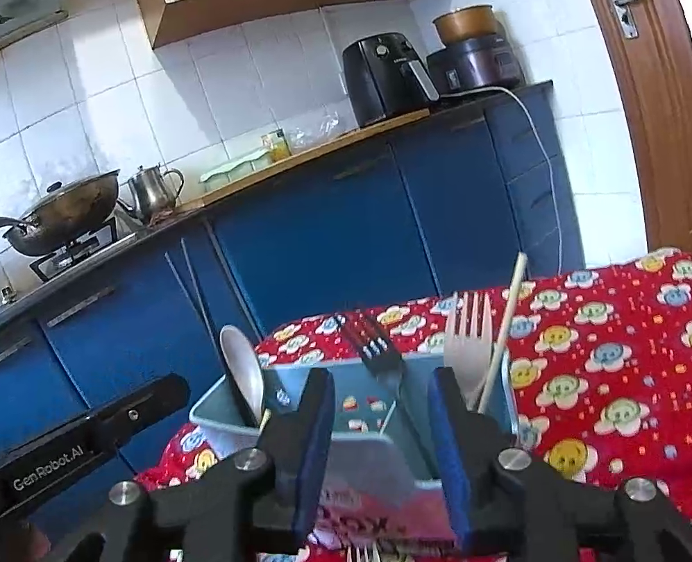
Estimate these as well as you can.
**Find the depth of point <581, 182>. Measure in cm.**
138.8 centimetres

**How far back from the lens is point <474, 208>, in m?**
1.157 metres

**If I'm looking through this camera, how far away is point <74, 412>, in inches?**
26.3 inches

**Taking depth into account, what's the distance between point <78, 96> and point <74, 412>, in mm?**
912 millimetres

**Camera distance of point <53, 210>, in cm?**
73.2 centimetres

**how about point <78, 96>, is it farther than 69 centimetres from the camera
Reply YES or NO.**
YES

